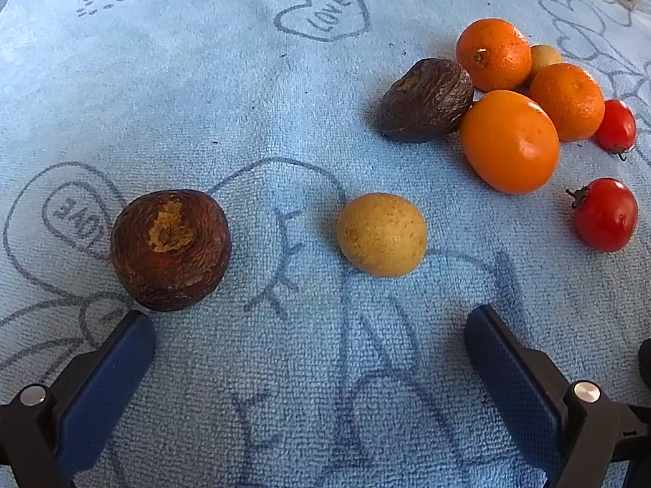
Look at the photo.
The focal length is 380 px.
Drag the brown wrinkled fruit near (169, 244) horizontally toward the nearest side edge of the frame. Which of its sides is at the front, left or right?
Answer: Left
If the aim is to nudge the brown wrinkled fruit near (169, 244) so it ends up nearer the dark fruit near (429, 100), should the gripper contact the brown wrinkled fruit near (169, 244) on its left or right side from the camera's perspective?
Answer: Left
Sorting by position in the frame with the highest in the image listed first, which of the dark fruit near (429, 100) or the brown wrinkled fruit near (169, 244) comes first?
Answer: The dark fruit
